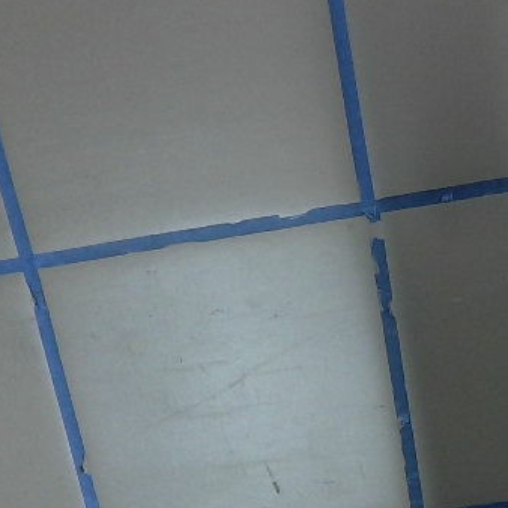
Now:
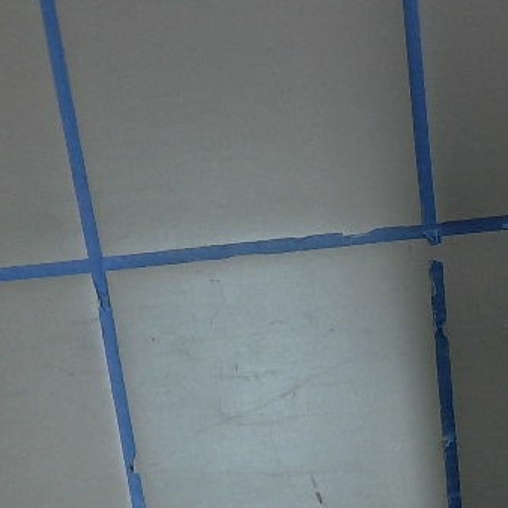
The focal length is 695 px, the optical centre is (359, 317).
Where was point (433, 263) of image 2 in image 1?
[374, 241]
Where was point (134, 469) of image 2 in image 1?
[84, 470]
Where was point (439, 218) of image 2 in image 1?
[377, 194]
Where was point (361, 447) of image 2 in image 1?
[315, 433]
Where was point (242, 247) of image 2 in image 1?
[177, 236]
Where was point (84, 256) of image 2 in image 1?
[15, 255]
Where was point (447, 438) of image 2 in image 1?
[401, 418]
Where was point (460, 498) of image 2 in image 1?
[419, 478]
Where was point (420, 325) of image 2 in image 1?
[365, 305]
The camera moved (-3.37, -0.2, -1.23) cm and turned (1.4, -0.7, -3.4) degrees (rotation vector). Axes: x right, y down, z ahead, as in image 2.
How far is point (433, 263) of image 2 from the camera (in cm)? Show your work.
In image 1: (374, 241)
Lens distortion: small
Corrected for the turn = (374, 241) rotated by (-1.4, 0.7, 3.4) degrees = (386, 259)
Shift in x = 386 - 433 = -47 px
Pixels from centre = 386 - 359 = 27 px
Depth = (focal length * move right - pixels from centre * move ahead) / shift = (695 * (-3.37) - 27 * (-1.23)) / (-47) = (-2342.15 - (-33.21)) / (-47) = -2308.94 / (-47) = 49.1 cm
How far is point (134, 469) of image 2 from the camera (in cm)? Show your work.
In image 1: (84, 470)
Lens distortion: small
Corrected for the turn = (84, 470) rotated by (-1.4, 0.7, 3.4) degrees = (83, 471)
Shift in x = 83 - 134 = -51 px
Pixels from centre = 83 - 359 = -276 px
Depth = (focal length * move right - pixels from centre * move ahead) / shift = (695 * (-3.37) - (-276) * (-1.23)) / (-51) = (-2342.15 - 339.48) / (-51) = -2681.63 / (-51) = 52.6 cm
